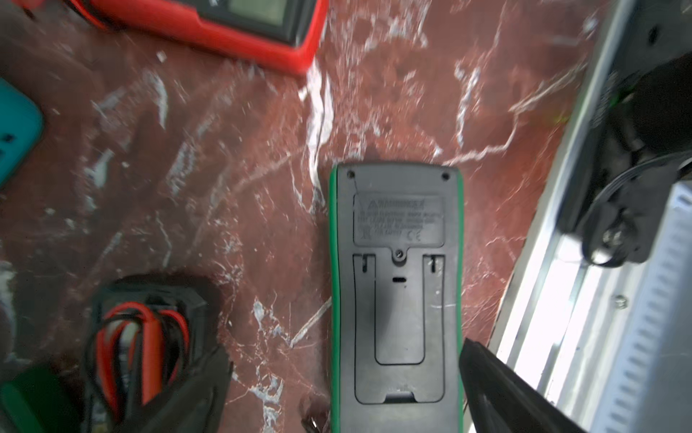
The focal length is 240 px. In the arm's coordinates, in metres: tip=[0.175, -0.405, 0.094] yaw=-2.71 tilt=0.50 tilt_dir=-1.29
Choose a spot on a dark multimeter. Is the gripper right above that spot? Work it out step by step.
Dark multimeter: at (270, 32)
Where the gripper would land: (338, 308)
Error right in the image ~ -0.042 m
Error up in the image ~ 0.158 m
Image right, in the arm's axes = (cos(yaw), sin(yaw)) = (cos(-2.71), sin(-2.71)) = (-0.908, -0.418)
Image up, in the arm's axes = (-sin(yaw), cos(yaw)) = (0.418, -0.908)
Move = error right * image right + error up * image up = -0.042 * (-0.908, -0.418) + 0.158 * (0.418, -0.908) = (0.104, -0.126) m
New position = tip + move = (0.175, -0.405) + (0.104, -0.126) = (0.279, -0.531) m
Distance to move = sqrt(0.104**2 + (-0.126)**2) = 0.163 m
Lined up (within 0.02 m)? 0.163 >= 0.02, so no
